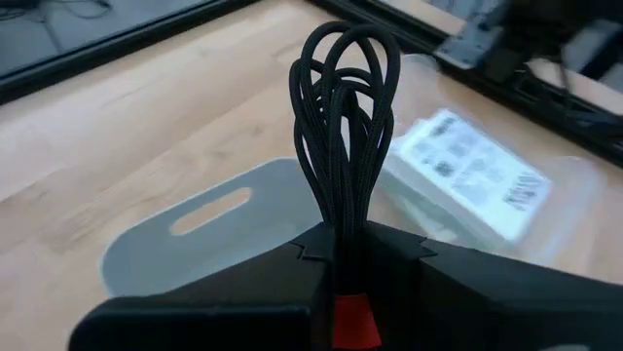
Compute the depth of the spot at (274, 15) in camera coordinates. Report lengths in inches.

~23.1 inches

Compute the depth of the spot at (26, 251) in camera coordinates. Report lengths in inches.

~10.1 inches

Compute the depth of the spot at (347, 320) in camera coordinates. Report lengths in inches.

~3.4 inches

Compute the depth of the spot at (330, 248) in camera coordinates. Report lengths in inches.

~3.2 inches

Compute the depth of the spot at (128, 56) in camera coordinates. Report lengths in inches.

~17.4 inches

Compute the depth of the spot at (115, 81) in camera coordinates. Report lengths in inches.

~15.8 inches

What's the z-distance of the spot at (220, 106) from the camera, in inches?

~15.8 inches

